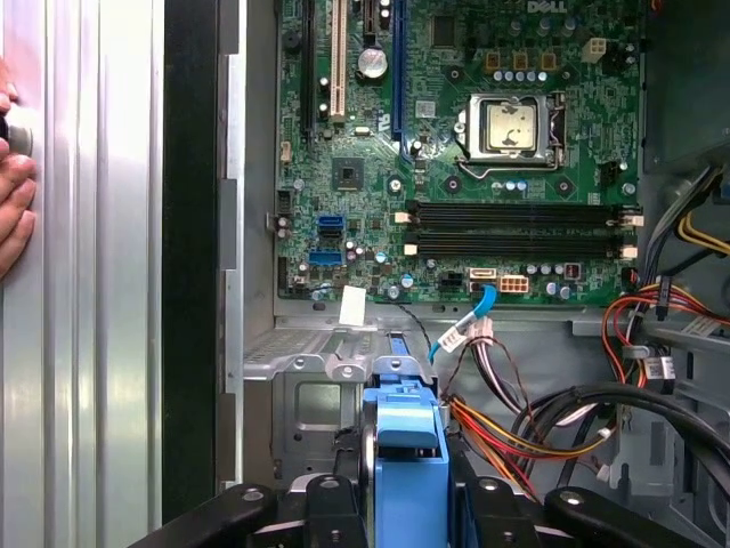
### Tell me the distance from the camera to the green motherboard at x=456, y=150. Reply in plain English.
It's about 0.308 m away.

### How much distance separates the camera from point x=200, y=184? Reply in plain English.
Approximately 0.155 m.

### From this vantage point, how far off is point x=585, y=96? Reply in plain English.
I'd estimate 0.305 m.

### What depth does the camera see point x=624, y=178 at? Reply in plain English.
The camera is 0.305 m from point x=624, y=178.

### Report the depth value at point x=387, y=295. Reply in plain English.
Somewhere near 0.312 m.

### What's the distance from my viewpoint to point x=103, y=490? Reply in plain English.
Roughly 0.336 m from the viewpoint.

